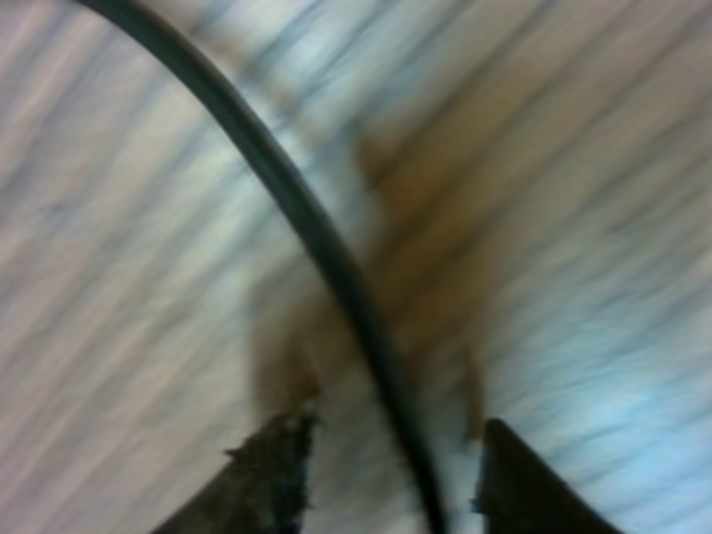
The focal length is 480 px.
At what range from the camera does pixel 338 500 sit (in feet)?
0.360

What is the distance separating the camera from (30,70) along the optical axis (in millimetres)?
93

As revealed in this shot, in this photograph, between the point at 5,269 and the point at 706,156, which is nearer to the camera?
the point at 706,156

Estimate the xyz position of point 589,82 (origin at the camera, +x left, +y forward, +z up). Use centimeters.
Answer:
(-3.9, 7.7, 3.1)

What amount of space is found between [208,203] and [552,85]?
0.217ft

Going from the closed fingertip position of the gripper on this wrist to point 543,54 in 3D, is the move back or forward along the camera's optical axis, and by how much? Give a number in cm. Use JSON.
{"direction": "back", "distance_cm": 1.7}

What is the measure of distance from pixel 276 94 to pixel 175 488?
92 mm

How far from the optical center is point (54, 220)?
101mm

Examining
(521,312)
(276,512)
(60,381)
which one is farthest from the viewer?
(60,381)

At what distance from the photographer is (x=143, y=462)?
11.5 centimetres

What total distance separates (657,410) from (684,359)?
1.2 centimetres

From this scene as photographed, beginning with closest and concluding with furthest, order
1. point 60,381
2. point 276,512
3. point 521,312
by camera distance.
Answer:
point 276,512
point 521,312
point 60,381

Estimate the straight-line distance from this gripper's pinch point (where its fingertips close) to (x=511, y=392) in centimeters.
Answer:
2.5

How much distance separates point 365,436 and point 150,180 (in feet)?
0.223

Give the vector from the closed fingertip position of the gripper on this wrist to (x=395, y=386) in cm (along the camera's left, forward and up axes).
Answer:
(0.0, 0.5, 1.0)

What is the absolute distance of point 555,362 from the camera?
0.302ft

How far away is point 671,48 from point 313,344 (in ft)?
0.274

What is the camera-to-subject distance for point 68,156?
97 millimetres

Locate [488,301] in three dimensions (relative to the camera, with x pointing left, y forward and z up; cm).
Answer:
(-2.6, 9.1, -0.7)

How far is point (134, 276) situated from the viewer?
0.334ft

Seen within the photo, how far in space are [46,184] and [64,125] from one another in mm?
13

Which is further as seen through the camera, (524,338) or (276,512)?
(524,338)

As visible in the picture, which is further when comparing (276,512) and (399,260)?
(399,260)

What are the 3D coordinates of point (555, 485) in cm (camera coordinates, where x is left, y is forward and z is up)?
(-2.7, 6.3, -3.0)

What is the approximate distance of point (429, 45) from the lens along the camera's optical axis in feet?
0.263

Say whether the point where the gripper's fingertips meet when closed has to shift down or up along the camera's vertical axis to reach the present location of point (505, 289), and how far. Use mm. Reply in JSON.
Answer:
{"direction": "up", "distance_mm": 30}

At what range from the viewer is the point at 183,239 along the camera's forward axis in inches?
3.85
